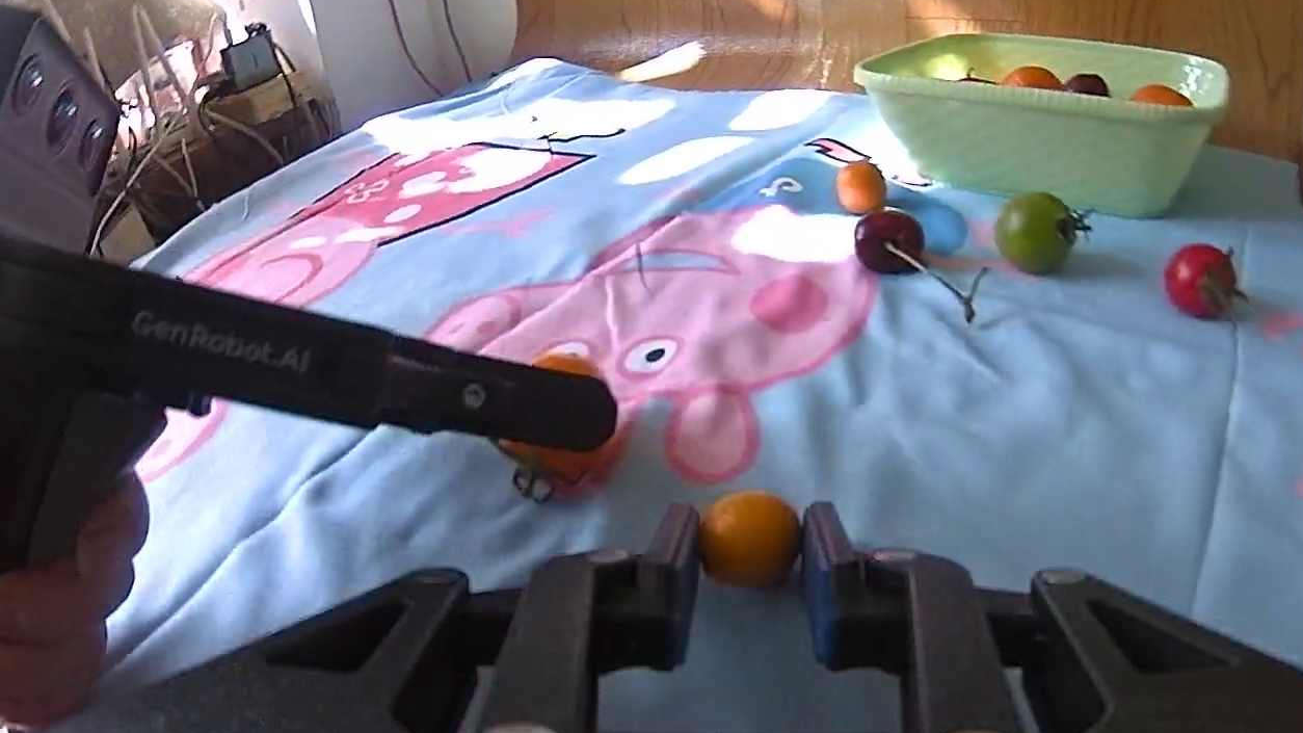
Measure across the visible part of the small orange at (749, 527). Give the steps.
True span: about 1.8 cm
Edges: (749, 491), (749, 586)
Span in pixels = 586 - 491 = 95 px
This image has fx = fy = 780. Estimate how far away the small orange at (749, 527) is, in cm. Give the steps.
Distance from the camera = focal length * true span / span in pixels = 780 * 1.8 / 95 = 14.8 cm
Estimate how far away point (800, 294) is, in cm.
27.3
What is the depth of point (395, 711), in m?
0.060
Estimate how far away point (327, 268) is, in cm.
36.5
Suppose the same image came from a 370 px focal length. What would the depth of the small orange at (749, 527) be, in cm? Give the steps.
Distance from the camera = focal length * true span / span in pixels = 370 * 1.8 / 95 = 7.0 cm
